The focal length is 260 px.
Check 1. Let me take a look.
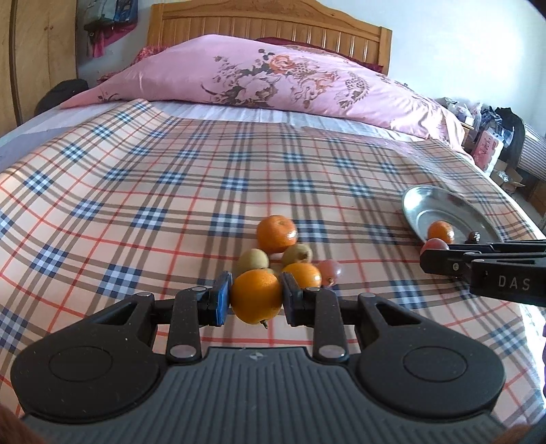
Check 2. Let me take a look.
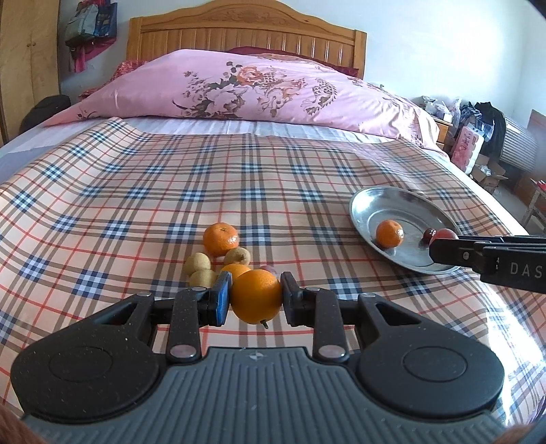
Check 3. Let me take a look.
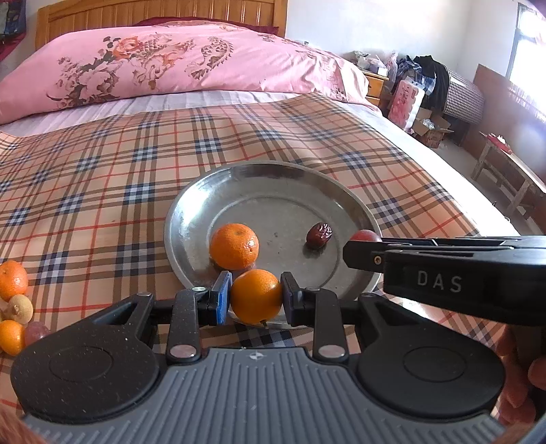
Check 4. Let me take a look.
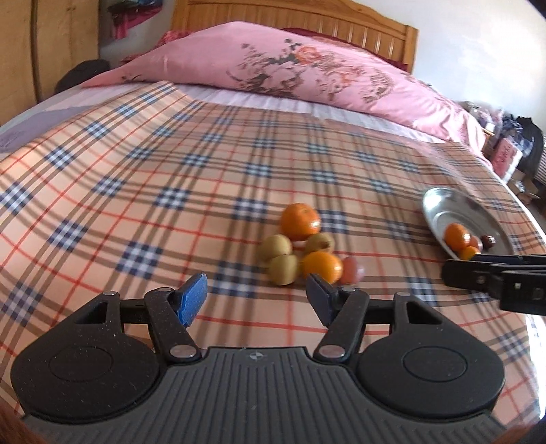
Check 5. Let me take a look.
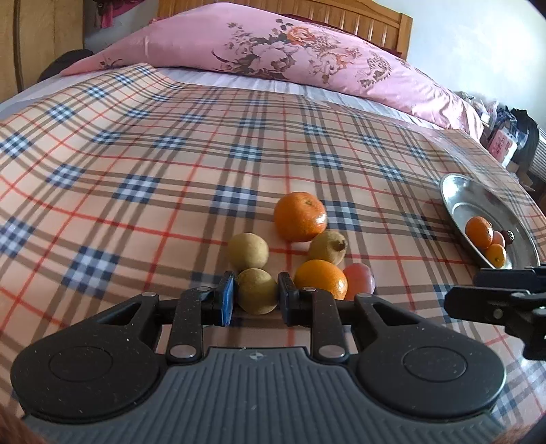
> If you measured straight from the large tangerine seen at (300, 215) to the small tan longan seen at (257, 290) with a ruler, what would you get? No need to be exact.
~8 cm.
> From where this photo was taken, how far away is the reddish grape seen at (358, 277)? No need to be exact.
~15 cm.
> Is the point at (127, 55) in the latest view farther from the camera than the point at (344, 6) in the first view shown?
No.
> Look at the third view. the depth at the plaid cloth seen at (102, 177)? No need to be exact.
~30 cm.
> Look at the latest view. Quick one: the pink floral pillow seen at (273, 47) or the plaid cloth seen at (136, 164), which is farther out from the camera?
The pink floral pillow.
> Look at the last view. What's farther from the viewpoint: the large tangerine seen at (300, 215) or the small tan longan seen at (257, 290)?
The large tangerine.
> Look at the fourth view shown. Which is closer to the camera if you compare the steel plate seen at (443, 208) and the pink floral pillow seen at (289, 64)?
The steel plate.
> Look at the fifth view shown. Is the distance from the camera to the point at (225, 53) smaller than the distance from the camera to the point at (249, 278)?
No.
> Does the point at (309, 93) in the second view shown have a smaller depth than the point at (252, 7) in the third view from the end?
Yes.
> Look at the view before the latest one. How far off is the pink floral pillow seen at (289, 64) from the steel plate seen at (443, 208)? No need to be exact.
~63 cm.
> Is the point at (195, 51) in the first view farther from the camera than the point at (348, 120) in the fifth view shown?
Yes.
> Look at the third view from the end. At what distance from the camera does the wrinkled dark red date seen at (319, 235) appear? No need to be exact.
~24 cm.
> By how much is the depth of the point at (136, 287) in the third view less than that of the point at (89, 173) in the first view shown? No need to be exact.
15 cm.
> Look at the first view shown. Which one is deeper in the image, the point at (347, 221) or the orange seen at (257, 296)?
The point at (347, 221).
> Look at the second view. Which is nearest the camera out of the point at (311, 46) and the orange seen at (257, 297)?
The orange seen at (257, 297).
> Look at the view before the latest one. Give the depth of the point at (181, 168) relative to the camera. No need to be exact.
~36 cm.
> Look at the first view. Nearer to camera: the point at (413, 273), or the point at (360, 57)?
The point at (413, 273).
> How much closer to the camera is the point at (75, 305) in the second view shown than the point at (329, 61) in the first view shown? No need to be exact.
67 cm.
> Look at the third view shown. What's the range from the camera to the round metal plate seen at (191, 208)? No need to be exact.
~25 cm.
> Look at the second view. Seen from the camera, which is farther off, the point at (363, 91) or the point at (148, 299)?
The point at (363, 91).
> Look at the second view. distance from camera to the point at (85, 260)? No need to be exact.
~27 cm.
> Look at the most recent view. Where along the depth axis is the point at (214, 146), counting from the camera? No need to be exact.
~31 cm.
